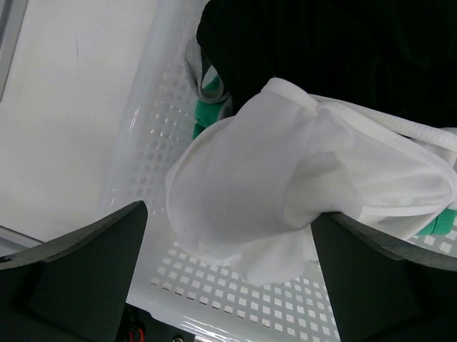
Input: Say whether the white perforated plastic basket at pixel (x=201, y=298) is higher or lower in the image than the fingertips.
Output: In the image, the white perforated plastic basket at pixel (x=201, y=298) appears lower than the fingertips.
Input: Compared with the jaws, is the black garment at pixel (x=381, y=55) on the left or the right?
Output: Hmm, right.
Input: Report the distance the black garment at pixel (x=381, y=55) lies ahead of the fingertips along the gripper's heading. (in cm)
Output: Approximately 7.5 cm.
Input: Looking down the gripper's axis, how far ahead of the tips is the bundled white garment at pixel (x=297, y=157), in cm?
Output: 0.6 cm in the pointing direction.
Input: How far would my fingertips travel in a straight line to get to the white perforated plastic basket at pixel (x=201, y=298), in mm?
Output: Distance is 106 mm.
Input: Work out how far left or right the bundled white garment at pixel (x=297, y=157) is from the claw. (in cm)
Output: About 3.2 cm right.
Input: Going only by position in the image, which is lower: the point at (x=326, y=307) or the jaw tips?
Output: In the image, the point at (x=326, y=307) appears lower than the jaw tips.
